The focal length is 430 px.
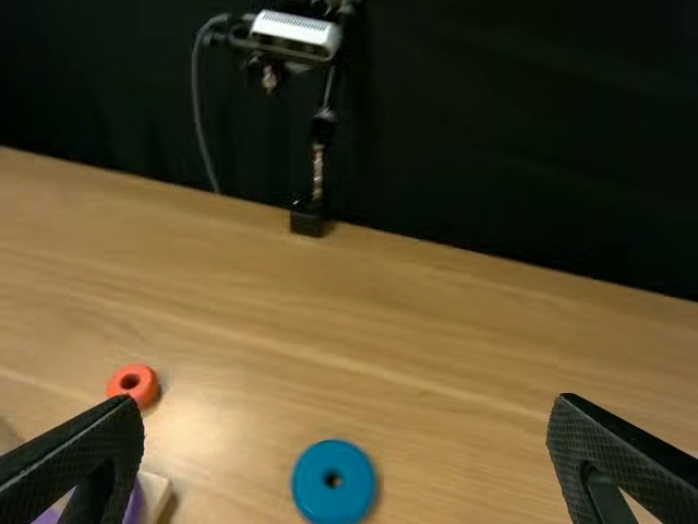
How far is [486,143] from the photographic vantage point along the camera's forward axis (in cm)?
60.5

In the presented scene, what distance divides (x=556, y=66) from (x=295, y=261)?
1.345 ft

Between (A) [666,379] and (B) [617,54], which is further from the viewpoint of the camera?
(B) [617,54]

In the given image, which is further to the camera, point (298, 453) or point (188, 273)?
point (188, 273)

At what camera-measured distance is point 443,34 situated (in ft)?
1.783

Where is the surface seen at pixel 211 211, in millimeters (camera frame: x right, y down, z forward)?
(-192, -78, 623)

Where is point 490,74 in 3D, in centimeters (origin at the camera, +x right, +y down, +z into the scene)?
(19.5, -24.9, 55.3)

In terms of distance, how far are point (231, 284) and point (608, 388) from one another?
1.417 ft

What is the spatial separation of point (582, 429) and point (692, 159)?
0.620m

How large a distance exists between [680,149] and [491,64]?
25.9cm

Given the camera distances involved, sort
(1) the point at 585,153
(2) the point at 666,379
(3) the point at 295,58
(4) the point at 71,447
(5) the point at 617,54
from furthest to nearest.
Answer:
(1) the point at 585,153, (5) the point at 617,54, (2) the point at 666,379, (3) the point at 295,58, (4) the point at 71,447

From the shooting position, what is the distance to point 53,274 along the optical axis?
1.664 feet

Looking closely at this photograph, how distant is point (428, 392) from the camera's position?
1.380 feet

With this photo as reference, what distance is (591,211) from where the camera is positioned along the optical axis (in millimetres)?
610

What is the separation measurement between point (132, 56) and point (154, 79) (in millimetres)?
45

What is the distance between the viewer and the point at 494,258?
1.913ft

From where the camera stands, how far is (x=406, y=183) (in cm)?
68.5

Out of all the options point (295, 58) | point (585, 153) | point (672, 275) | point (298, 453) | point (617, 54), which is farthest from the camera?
point (672, 275)

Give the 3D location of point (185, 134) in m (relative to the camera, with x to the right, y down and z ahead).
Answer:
(-0.270, -0.224, 0.729)

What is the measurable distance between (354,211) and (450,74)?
272 mm

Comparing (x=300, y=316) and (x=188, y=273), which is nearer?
(x=300, y=316)

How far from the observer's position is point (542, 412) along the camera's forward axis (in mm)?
412

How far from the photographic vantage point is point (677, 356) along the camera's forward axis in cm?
47.5
